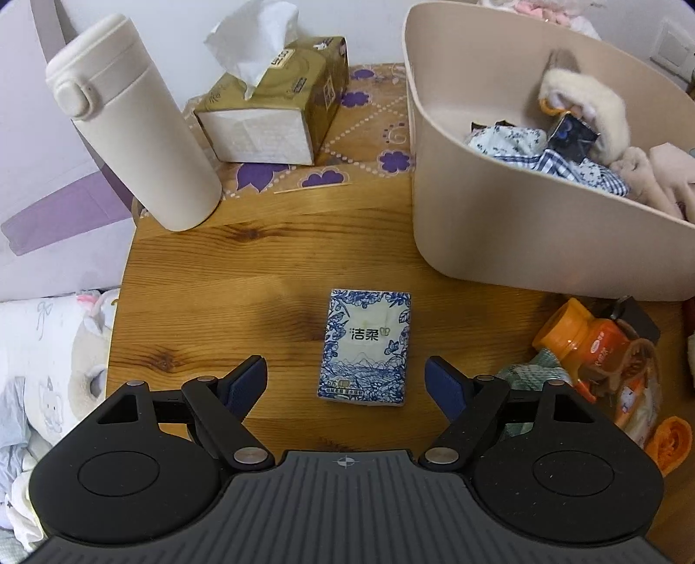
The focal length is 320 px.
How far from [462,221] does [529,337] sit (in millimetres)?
104

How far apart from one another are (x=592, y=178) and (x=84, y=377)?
728 millimetres

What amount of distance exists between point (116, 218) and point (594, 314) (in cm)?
54.9

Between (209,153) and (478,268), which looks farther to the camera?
(209,153)

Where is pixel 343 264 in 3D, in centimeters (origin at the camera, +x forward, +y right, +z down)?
(21.8, -0.3, -1.2)

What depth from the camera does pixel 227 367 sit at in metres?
0.197

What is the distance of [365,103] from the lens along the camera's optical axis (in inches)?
11.44

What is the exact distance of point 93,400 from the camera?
1.343ft

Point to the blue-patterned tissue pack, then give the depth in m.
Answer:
(365,346), 0.172 m

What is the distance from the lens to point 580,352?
0.462ft

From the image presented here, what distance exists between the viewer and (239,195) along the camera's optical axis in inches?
9.98

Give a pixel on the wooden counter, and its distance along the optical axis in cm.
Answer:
(260, 260), 22.6 cm

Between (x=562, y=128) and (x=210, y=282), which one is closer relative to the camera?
(x=562, y=128)

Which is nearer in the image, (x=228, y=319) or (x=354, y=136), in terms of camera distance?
(x=228, y=319)

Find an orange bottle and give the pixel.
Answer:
(582, 341)

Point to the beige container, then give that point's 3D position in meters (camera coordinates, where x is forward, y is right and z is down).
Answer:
[487, 216], at (0.124, 0.058, -0.028)

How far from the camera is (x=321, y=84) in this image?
8.88 inches

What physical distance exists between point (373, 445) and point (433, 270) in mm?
118

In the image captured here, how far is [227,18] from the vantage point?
16.3cm

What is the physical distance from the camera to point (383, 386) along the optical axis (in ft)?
0.534

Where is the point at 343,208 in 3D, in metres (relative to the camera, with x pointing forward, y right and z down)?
(0.237, -0.003, -0.055)
